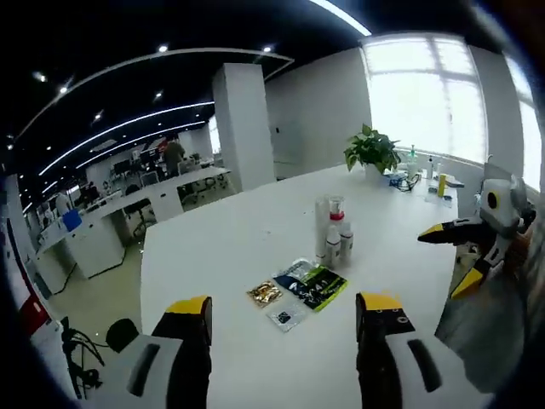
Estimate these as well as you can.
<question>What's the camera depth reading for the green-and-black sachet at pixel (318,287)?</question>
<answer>38 cm</answer>
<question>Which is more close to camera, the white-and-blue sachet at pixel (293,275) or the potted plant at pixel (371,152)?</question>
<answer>The white-and-blue sachet</answer>
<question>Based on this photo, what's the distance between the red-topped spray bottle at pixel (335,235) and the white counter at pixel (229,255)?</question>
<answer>33 cm</answer>
